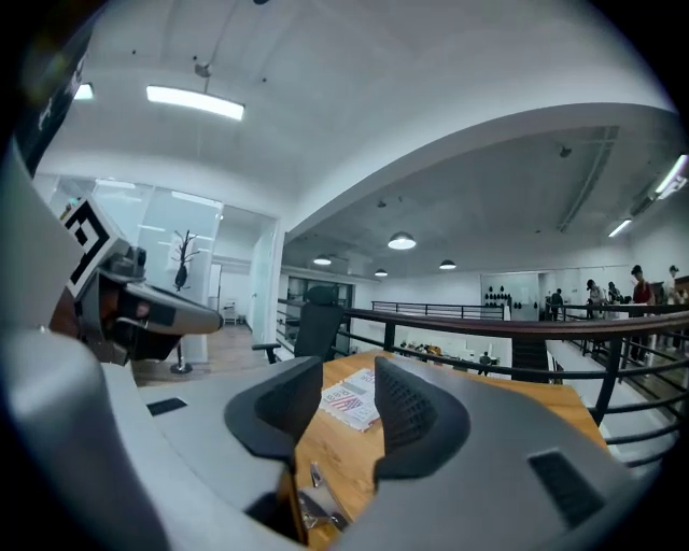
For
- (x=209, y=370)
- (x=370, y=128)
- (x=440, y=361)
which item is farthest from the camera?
(x=209, y=370)

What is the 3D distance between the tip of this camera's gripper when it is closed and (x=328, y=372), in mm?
639

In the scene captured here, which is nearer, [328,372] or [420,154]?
[328,372]

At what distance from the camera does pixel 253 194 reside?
2500mm

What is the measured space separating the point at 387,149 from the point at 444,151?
0.547 m

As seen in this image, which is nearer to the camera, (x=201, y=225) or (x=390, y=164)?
(x=390, y=164)

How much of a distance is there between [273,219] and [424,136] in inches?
105.44

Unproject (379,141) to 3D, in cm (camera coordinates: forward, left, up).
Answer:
(140.4, -32.1, 143.5)

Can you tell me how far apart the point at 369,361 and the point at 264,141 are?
3730 millimetres

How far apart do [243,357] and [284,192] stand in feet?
10.611

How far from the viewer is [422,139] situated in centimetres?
102.4

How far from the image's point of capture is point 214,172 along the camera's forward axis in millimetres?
2019

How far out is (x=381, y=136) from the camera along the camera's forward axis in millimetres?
1389

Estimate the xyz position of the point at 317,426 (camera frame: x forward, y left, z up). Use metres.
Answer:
(0.318, 0.078, -0.363)

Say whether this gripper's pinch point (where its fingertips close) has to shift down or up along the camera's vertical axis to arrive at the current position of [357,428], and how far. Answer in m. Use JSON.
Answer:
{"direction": "down", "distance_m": 0.315}

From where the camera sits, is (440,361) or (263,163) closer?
(440,361)

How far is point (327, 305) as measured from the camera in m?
1.359

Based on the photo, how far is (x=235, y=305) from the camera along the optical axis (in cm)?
511.9

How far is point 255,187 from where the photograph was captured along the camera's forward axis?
2.514m

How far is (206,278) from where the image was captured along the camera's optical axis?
2008 millimetres

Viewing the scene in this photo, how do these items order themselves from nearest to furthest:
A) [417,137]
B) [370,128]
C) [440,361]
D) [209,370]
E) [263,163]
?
[440,361], [417,137], [370,128], [209,370], [263,163]

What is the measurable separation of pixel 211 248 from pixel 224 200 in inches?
32.61

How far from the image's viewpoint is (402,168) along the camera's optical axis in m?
1.283

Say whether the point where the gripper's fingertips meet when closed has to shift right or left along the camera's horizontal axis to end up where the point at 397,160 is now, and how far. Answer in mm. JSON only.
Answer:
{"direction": "right", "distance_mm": 432}

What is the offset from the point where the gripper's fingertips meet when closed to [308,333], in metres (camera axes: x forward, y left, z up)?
(1.239, 0.337, -0.412)

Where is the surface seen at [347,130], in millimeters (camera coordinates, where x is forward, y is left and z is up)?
(1937, 22, 2190)

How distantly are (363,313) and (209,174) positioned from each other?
3229 mm
